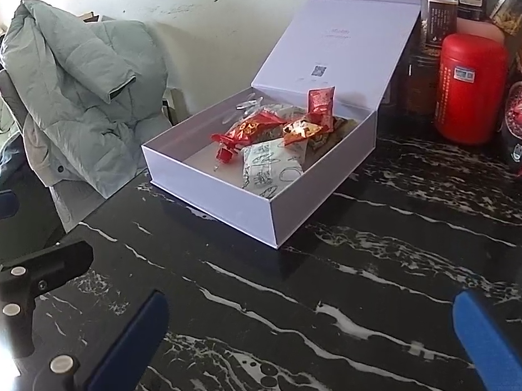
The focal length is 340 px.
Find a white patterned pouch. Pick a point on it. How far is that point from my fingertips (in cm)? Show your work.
Where the fingertips would meet: at (313, 285), depth: about 12.9 cm
White patterned pouch: at (272, 162), depth: about 36.9 cm
Ahead = object depth - fingertip depth = 36.9 - 12.9 = 24.0 cm
Right of the fingertips: about -4.2 cm
Down from the fingertips: about -6.7 cm
Total distance = sqrt(ahead^2 + right^2 + down^2) = sqrt(24.0^2 + (-4.2)^2 + (-6.7)^2) = 25.3 cm
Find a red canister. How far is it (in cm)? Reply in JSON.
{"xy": [472, 87], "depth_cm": 41.6}
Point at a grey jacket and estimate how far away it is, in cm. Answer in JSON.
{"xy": [86, 95], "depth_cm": 75.1}
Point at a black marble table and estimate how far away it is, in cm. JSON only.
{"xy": [342, 306], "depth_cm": 27.6}
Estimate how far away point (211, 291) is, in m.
0.294
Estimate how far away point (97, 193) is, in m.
0.802
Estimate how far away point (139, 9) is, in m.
0.892
